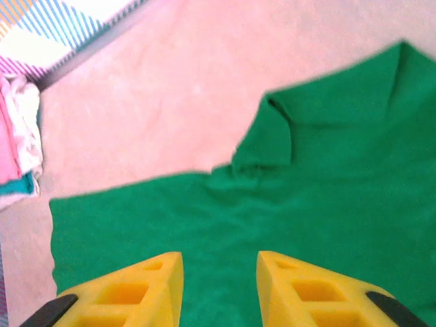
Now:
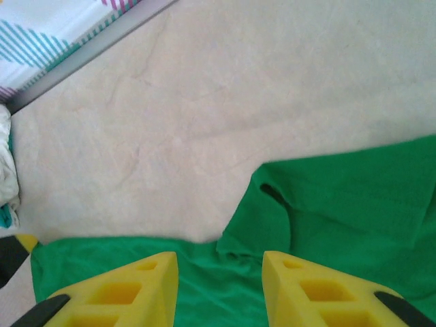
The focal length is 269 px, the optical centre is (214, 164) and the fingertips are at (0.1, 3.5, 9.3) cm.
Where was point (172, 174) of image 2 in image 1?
[191, 118]
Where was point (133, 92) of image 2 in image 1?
[159, 54]
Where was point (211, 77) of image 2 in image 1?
[226, 32]
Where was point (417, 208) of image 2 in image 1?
[383, 95]
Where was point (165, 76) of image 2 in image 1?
[187, 37]
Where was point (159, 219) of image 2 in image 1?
[178, 158]
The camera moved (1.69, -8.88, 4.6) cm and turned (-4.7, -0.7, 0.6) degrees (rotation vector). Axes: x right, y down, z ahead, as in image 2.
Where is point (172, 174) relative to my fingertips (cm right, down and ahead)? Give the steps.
Match in image 1: (191, 118)
Lens distortion: small
With the camera's turn undone = (191, 118) rotated by (4.7, 0.7, -0.6) degrees = (193, 95)
Parallax in y = 95 - 174 = -79 px
Pixels from centre = 95 - 164 = -69 px
Depth = (focal length * move down - pixels from centre * move ahead) / parallax = (269 * (-8.88) - (-69) * 4.6) / (-79) = (-2388.72 - (-317.4)) / (-79) = -2071.32 / (-79) = 26.2 cm
Right of the camera = (x - centre x) * depth / focal length = (172 - 214) * 26.2 / 269 = -4.1 cm
Down from the camera = (y - centre y) * depth / focal length = (174 - 164) * 26.2 / 269 = 1.0 cm
Offset = (right, down, depth) - fingertips = (-4.1, 1.0, 26.2) - (0.1, 3.5, 9.3) = (-4.2, -2.5, 16.9) cm
Would the fingertips close on that exact spot? no
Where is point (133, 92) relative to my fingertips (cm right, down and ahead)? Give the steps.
Match in image 1: (159, 54)
Lens distortion: small
With the camera's turn undone = (159, 54) rotated by (4.7, 0.7, -0.6) degrees = (159, 28)
Parallax in y = 28 - 92 = -64 px
Pixels from centre = 28 - 164 = -136 px
Depth = (focal length * move down - pixels from centre * move ahead) / parallax = (269 * (-8.88) - (-136) * 4.6) / (-64) = (-2388.72 - (-625.6)) / (-64) = -1763.12 / (-64) = 27.5 cm
Right of the camera = (x - centre x) * depth / focal length = (133 - 214) * 27.5 / 269 = -8.3 cm
Down from the camera = (y - centre y) * depth / focal length = (92 - 164) * 27.5 / 269 = -7.4 cm
Offset = (right, down, depth) - fingertips = (-8.3, -7.4, 27.5) - (0.1, 3.5, 9.3) = (-8.4, -10.9, 18.2) cm
Would the fingertips close on that exact spot? no
